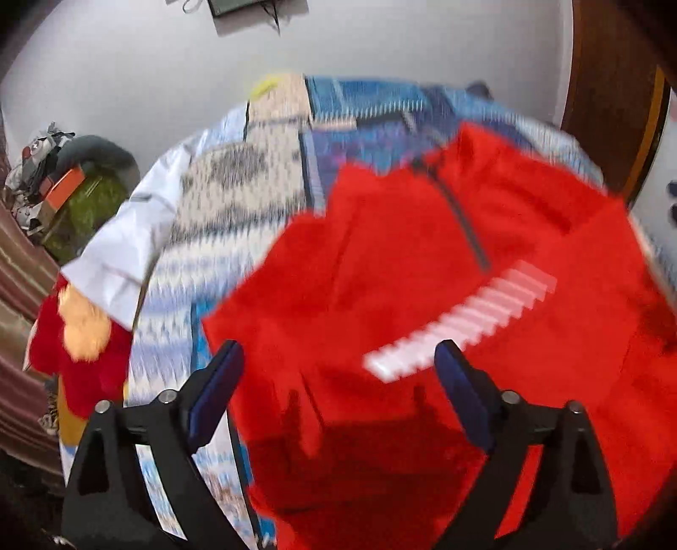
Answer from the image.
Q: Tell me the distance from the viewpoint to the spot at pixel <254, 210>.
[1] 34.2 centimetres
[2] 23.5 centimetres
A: 1
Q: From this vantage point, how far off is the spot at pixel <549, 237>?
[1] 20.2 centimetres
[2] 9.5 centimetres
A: 1
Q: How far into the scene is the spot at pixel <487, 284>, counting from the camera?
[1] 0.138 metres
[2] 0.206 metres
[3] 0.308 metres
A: 2
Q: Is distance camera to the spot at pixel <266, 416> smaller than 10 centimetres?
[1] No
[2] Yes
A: 1
